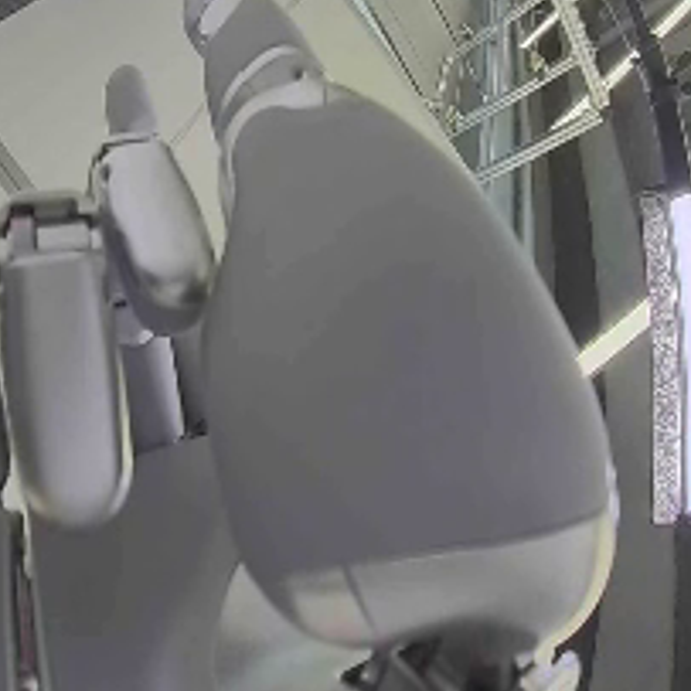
> How much more distant from the viewpoint is the point at (90, 90) than the point at (8, 131)? Roughly is fine.
5 in.
